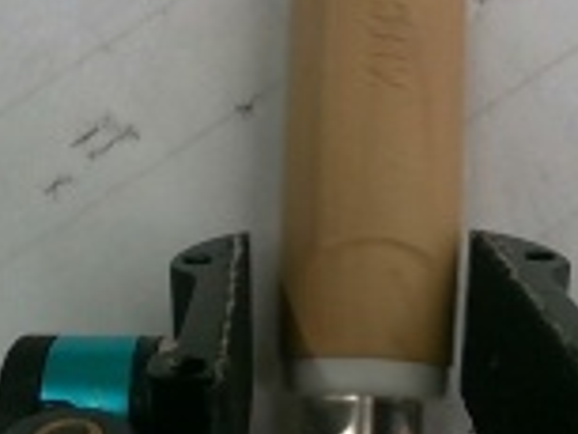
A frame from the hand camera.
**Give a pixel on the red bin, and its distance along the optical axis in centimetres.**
I can't answer that: there isn't a red bin in the photo.

**From where this photo was taken, how far away is the handle at pixel 379,62 (centimetres)? Reply in plain English.**
It's about 9.5 cm away.

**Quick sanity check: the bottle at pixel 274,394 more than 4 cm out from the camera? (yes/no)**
The camera can't see the bottle from here.

